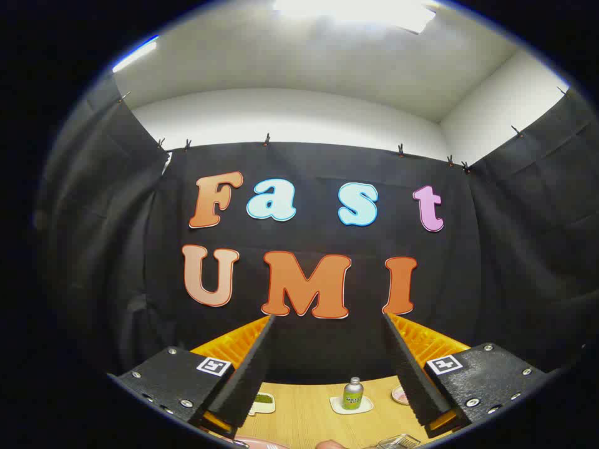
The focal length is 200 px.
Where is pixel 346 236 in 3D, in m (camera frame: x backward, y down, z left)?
(-0.844, 0.055, -0.197)

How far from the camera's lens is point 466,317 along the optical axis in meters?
0.663

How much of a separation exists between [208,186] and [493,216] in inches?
60.51

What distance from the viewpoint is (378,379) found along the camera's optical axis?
58.7 centimetres

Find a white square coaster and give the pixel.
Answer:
[338,405]

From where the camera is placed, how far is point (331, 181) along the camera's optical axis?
0.945m

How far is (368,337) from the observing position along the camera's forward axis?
0.691m

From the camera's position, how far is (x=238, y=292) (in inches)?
30.93

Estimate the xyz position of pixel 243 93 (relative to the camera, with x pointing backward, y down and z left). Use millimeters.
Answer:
(-1683, -1581, 669)

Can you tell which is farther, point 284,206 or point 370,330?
point 284,206

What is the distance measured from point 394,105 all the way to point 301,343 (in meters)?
2.638

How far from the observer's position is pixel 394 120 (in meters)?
1.707

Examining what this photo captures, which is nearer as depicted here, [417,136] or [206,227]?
[206,227]

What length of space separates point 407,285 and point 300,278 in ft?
1.522

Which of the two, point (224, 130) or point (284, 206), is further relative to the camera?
point (224, 130)

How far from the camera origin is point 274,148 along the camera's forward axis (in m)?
1.040

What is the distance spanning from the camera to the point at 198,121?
5.029 ft

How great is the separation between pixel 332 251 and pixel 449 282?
60.8 centimetres
